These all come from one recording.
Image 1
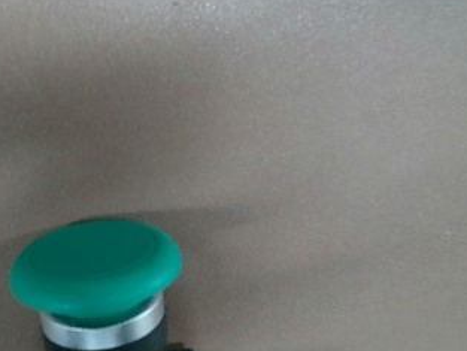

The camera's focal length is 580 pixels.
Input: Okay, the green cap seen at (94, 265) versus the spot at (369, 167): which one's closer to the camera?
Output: the green cap seen at (94, 265)
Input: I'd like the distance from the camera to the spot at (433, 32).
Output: 5.7 in
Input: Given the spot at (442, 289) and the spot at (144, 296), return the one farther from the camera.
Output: the spot at (442, 289)
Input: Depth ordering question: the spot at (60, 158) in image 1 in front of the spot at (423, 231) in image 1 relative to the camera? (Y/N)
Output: Y
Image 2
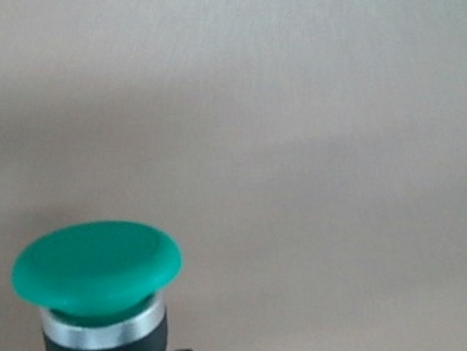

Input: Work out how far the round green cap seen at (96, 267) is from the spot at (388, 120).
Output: 5.7 in
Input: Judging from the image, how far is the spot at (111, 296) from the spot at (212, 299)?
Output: 4.7 in
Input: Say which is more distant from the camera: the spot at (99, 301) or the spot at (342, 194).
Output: the spot at (342, 194)
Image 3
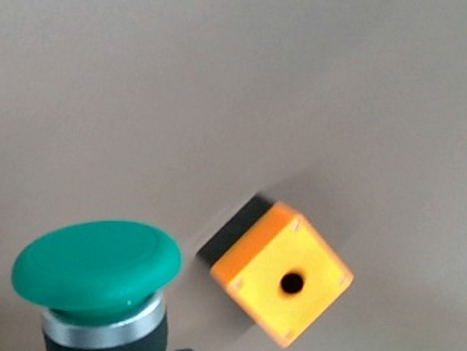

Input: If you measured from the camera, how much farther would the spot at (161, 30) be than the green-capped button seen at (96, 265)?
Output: 11.0 in
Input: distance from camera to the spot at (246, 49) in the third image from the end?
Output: 5.4 in
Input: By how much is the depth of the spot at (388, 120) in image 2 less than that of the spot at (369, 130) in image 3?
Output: 10.5 in
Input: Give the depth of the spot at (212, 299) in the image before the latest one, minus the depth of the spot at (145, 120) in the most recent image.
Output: -7.2 in
